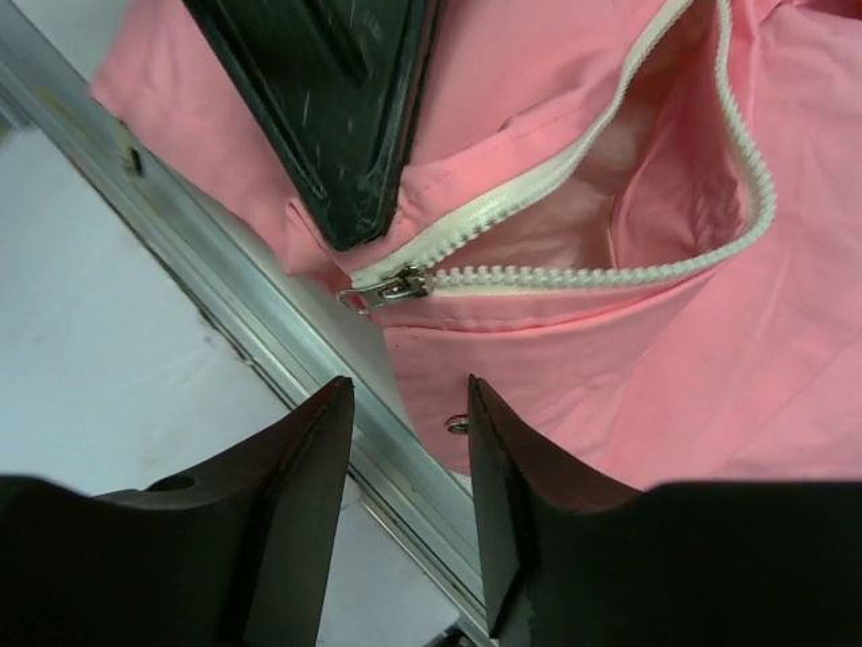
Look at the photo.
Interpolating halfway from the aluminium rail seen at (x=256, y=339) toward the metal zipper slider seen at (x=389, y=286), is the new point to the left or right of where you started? Right
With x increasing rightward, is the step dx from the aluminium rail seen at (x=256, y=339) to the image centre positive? Yes
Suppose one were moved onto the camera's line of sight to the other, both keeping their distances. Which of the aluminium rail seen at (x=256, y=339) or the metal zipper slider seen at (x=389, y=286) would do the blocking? The metal zipper slider
